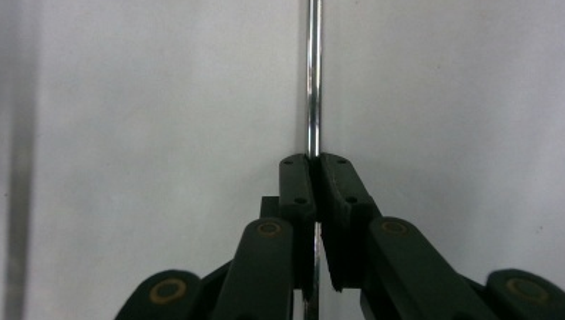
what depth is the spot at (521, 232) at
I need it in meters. 0.112 meters
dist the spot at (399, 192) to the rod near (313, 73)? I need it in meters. 0.052 meters
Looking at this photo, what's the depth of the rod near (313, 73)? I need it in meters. 0.102 meters
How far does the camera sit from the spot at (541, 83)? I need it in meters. 0.102 meters
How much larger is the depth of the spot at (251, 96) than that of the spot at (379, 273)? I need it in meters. 0.045 meters
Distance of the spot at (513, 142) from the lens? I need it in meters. 0.106 meters
